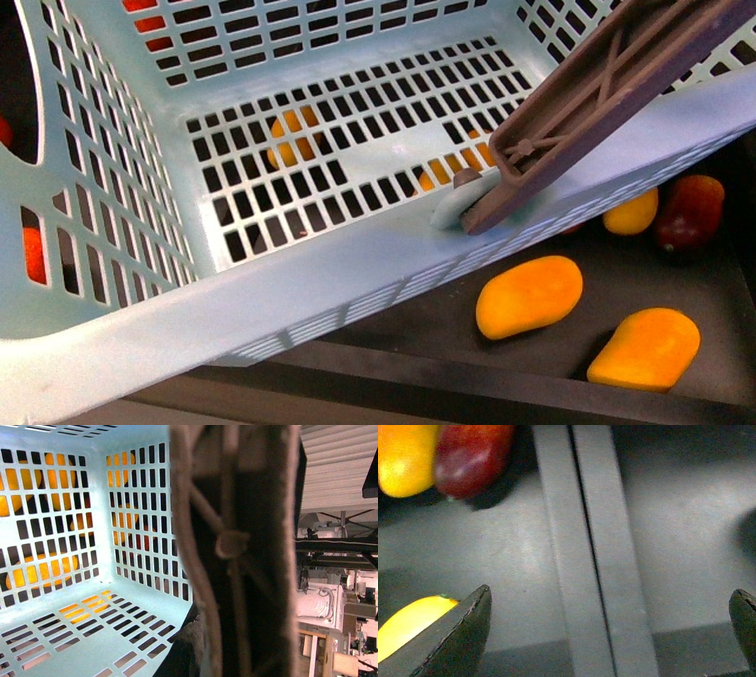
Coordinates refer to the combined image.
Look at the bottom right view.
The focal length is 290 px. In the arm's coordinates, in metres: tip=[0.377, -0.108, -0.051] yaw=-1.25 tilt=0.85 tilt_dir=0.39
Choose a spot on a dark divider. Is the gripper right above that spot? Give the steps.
Dark divider: pixel (579, 529)
Where the gripper would land: (607, 611)
Offset right in the image ~ -0.019 m
Offset up in the image ~ 0.054 m
Image right, in the arm's axes = (cos(yaw), sin(yaw)) = (cos(-1.25), sin(-1.25)) = (0.315, -0.949)
Image up, in the arm's axes = (-sin(yaw), cos(yaw)) = (0.949, 0.315)
Move = offset right * image right + offset up * image up = -0.019 * (0.315, -0.949) + 0.054 * (0.949, 0.315) = (0.045, 0.035) m
Target = tip + move = (0.377, -0.108) + (0.045, 0.035) = (0.422, -0.073) m
Length of the move = sqrt(0.045**2 + 0.035**2) = 0.057 m
Lined up (within 0.02 m)? 0.057 >= 0.02, so no
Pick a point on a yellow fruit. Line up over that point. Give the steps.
Yellow fruit: pixel (401, 627)
Where the gripper would land: (607, 611)
Offset right in the image ~ -0.155 m
Offset up in the image ~ -0.013 m
Image right, in the arm's axes = (cos(yaw), sin(yaw)) = (cos(-1.25), sin(-1.25)) = (0.315, -0.949)
Image up, in the arm's axes = (-sin(yaw), cos(yaw)) = (0.949, 0.315)
Move = offset right * image right + offset up * image up = -0.155 * (0.315, -0.949) + (-0.013) * (0.949, 0.315) = (-0.061, 0.143) m
Target = tip + move = (0.377, -0.108) + (-0.061, 0.143) = (0.316, 0.035) m
Length of the move = sqrt((-0.061)**2 + 0.143**2) = 0.155 m
Lined up before the move (within 0.02 m)? 0.155 >= 0.02, so no
